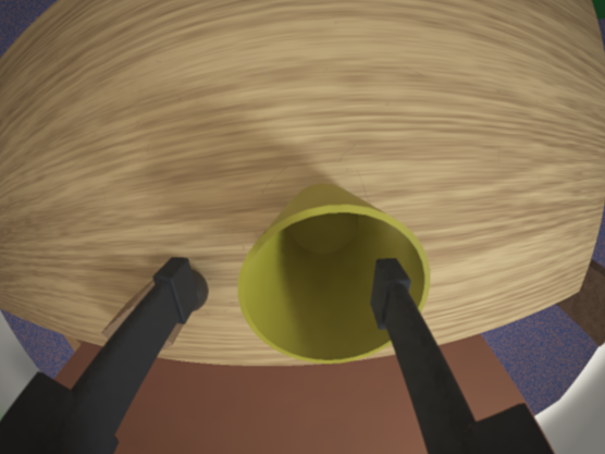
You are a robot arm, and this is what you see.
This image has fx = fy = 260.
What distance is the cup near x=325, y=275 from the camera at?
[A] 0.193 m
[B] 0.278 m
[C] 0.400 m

[A] 0.193 m

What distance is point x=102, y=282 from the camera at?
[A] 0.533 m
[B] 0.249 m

[B] 0.249 m

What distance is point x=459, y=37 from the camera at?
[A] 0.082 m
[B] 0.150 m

[B] 0.150 m

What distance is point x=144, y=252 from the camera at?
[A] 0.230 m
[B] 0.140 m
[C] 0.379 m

[A] 0.230 m

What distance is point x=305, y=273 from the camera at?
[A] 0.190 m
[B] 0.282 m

[A] 0.190 m

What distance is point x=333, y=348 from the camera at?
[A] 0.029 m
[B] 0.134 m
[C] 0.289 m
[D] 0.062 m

[B] 0.134 m

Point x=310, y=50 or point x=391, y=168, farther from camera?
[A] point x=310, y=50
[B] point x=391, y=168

[B] point x=391, y=168

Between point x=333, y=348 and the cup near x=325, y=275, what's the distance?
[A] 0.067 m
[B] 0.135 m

[A] 0.067 m

